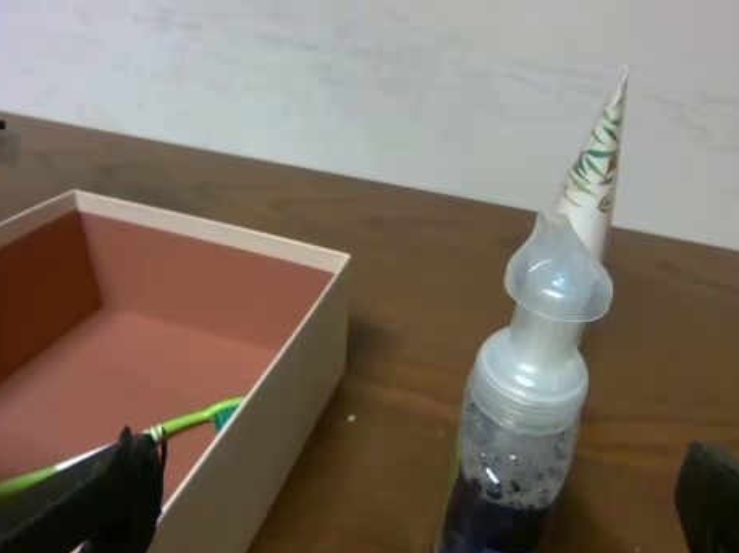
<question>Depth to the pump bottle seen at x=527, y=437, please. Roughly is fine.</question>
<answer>17 centimeters</answer>
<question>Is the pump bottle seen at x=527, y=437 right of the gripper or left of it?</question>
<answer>Right</answer>
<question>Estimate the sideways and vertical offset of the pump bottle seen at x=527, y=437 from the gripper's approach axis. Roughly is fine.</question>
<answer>Right 4 centimeters, then down 5 centimeters</answer>
